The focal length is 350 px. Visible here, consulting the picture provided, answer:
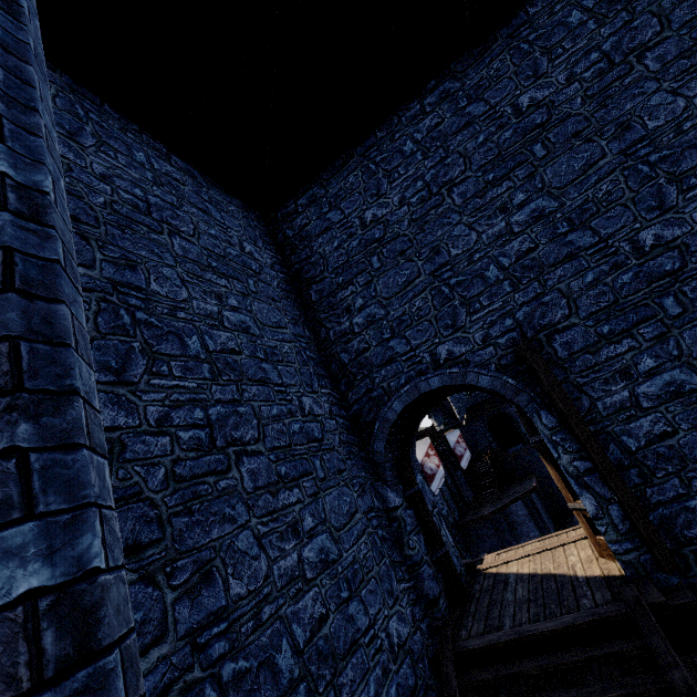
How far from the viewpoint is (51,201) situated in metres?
1.51

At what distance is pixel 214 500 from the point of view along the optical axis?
3582 mm

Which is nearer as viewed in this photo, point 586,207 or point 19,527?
point 19,527

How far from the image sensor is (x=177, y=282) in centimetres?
486

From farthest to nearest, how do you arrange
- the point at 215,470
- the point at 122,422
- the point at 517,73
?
1. the point at 517,73
2. the point at 215,470
3. the point at 122,422

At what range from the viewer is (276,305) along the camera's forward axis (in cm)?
701

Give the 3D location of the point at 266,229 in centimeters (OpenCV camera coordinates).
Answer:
(-200, -288, 861)

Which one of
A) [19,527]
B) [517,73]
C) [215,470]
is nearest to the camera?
[19,527]

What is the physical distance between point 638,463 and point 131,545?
6.33m

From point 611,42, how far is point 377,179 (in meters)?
4.53

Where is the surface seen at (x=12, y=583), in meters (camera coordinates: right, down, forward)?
(-0.82, 0.57, 0.86)

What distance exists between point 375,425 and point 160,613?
4.71m

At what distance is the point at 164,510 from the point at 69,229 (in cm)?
247

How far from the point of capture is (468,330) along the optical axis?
6454mm

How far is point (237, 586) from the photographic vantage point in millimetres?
3313

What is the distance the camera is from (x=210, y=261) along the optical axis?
583 cm

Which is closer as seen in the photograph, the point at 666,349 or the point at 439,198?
the point at 666,349

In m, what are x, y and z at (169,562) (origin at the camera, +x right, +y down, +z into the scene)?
(-1.48, 1.78, 2.93)

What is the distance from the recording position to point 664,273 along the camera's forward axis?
530 cm

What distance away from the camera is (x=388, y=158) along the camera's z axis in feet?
25.6

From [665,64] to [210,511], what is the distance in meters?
9.23

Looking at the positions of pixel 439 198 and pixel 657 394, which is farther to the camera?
pixel 439 198

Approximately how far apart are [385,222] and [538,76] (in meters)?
3.75
